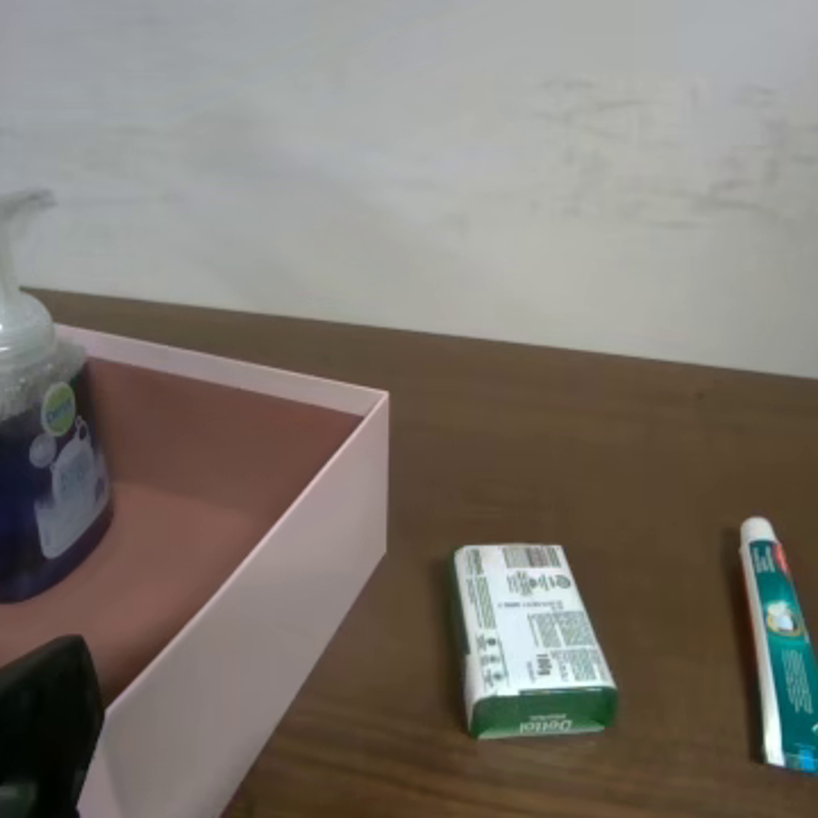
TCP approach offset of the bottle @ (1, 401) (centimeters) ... 19.6
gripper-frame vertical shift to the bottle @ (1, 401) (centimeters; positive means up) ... -4.9
